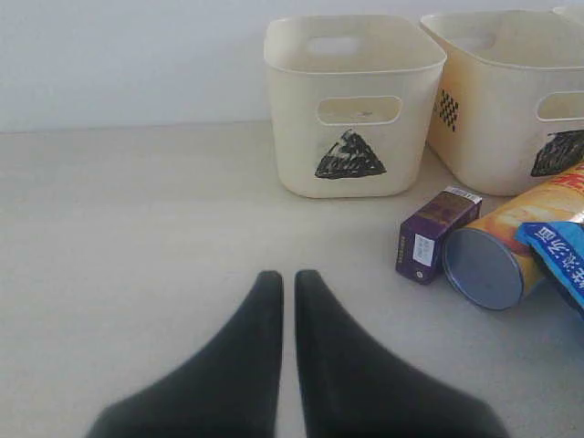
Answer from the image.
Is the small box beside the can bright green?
No, the small box beside the can is purple.
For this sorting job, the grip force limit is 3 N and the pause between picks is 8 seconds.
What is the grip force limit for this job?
3 N
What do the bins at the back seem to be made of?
They seem to be made of plastic.
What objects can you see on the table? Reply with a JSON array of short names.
["cream bin", "cream bin", "small purple box", "orange cylindrical can", "blue packet"]
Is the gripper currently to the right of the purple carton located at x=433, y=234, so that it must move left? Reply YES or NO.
NO
